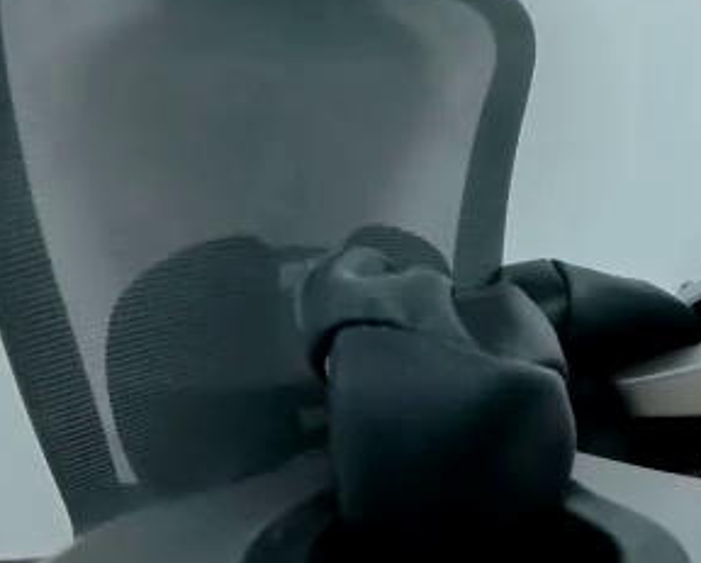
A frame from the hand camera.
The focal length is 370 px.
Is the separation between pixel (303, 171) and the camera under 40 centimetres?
Yep.
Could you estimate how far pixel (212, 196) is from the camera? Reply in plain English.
The depth is 26.1 centimetres.
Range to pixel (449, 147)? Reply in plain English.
Pixel (449, 147) sits about 33.9 centimetres away.
